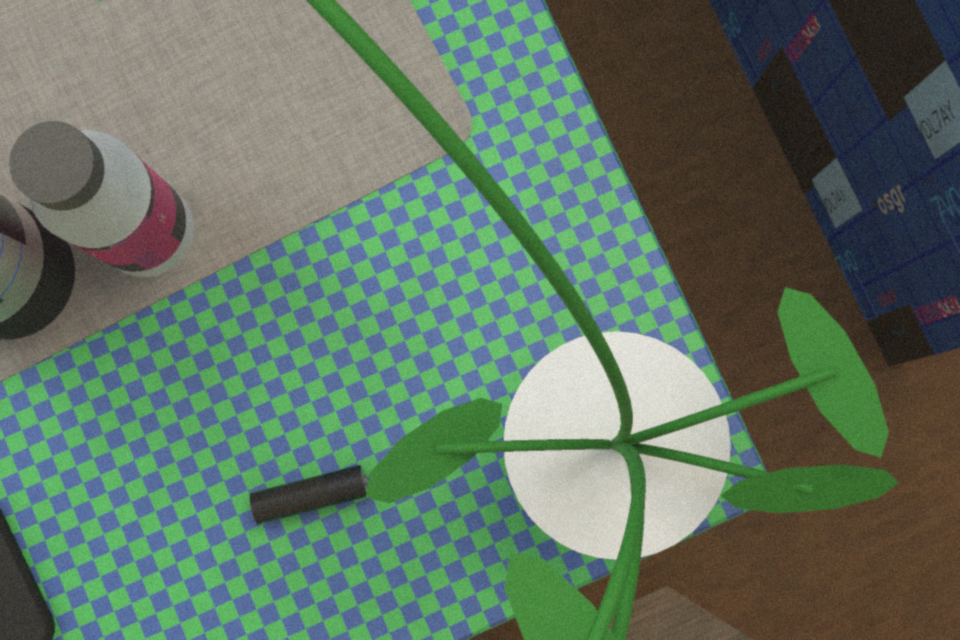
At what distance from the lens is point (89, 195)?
439 millimetres

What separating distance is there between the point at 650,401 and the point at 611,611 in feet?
0.593

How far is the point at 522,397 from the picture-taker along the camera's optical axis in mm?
465

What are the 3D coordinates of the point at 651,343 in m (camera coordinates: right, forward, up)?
(0.066, 0.467, -0.009)

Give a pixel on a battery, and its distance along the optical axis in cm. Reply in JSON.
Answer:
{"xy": [308, 494], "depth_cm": 52.3}

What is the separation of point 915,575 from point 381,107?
3.054ft

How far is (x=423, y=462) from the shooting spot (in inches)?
16.10

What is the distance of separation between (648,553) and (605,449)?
0.043 metres

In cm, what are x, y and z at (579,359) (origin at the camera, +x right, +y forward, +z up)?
(3.8, 46.6, -1.5)

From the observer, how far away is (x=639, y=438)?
1.439ft

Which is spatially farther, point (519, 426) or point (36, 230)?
point (36, 230)

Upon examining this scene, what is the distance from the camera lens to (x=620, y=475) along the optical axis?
0.461 m

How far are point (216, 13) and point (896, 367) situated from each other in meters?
0.934

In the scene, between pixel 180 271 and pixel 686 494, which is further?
pixel 180 271

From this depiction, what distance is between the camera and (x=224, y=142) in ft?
1.824

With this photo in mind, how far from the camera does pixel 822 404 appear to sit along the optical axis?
0.396 meters

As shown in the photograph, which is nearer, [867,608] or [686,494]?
[686,494]

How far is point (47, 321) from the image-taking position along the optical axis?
1.776 feet
